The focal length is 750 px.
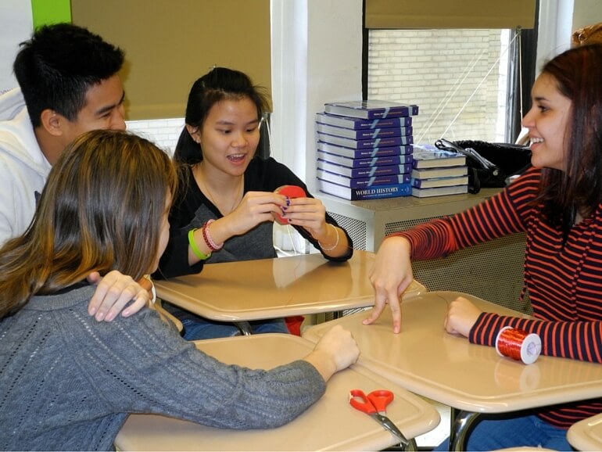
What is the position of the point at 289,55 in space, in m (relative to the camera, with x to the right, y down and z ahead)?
(-0.05, -0.76, 3.32)

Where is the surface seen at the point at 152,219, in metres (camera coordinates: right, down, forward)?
(-0.26, -0.01, 1.30)

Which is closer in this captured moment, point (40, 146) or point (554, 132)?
point (554, 132)

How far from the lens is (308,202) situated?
7.20 feet

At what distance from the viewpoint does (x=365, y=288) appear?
2.03m

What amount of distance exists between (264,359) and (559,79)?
3.01ft

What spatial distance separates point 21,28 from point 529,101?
2718 mm

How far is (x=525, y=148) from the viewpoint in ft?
11.7

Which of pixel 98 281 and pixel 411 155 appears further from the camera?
pixel 411 155

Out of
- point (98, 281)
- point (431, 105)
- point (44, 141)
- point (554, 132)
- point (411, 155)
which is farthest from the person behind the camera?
point (431, 105)

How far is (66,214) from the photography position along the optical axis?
1.27 meters

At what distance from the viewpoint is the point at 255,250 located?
97.5 inches

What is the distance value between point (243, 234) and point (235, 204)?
0.36 feet

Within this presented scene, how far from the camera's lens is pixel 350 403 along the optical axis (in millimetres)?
1344

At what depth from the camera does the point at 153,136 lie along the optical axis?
314 centimetres

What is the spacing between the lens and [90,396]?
3.90ft

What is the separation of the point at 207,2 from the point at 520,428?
2.14 meters

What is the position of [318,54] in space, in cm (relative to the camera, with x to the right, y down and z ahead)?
(8, -75, 326)

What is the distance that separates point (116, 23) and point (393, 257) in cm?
167

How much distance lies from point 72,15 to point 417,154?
1.54m

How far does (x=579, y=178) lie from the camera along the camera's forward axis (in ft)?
5.52

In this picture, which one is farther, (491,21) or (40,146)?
(491,21)

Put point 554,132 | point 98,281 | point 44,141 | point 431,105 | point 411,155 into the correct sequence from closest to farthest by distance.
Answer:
point 98,281 → point 554,132 → point 44,141 → point 411,155 → point 431,105
